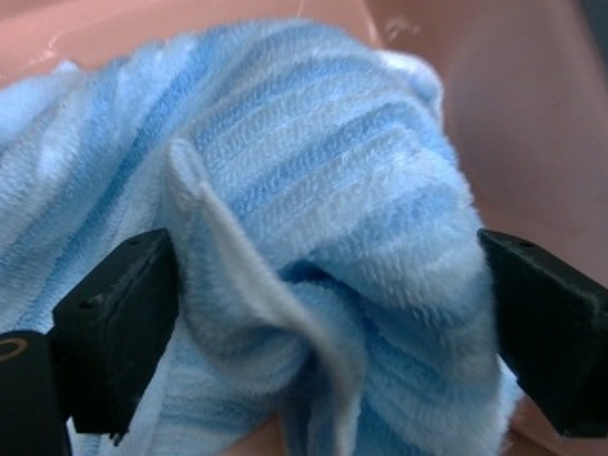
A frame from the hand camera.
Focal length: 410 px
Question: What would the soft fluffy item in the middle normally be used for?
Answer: Drying or wiping things

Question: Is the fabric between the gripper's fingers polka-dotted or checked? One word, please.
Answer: Striped

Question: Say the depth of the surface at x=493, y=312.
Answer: 8.6 cm.

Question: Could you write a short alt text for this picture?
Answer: Black gripper fingers on either side of a bunched-up blue towel, with a pinkish surface behind it.

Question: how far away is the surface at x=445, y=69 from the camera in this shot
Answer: 18.2 cm.

